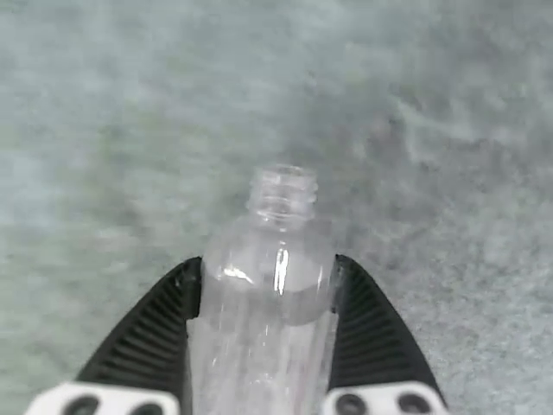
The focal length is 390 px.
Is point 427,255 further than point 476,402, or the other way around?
point 476,402

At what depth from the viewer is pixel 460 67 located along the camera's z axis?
12.7cm

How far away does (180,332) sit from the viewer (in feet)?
0.315

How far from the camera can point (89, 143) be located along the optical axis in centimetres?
13.0

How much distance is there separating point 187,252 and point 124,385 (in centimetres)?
7.1

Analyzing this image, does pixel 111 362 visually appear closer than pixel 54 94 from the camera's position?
Yes

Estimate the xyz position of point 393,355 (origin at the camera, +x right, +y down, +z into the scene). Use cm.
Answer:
(2.4, 3.3, 8.8)

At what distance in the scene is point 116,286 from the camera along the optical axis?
0.149 metres

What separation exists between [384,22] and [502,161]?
6.4 cm

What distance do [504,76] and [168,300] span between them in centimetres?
12.6

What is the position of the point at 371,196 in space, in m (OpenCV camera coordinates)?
(0.031, -0.004, 0.141)

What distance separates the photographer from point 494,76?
0.128m

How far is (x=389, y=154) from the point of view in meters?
0.135

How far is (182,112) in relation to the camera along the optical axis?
0.418 feet

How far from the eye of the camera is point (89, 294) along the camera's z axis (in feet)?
0.489

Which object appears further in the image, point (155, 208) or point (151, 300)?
point (155, 208)

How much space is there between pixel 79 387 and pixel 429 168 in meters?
0.120
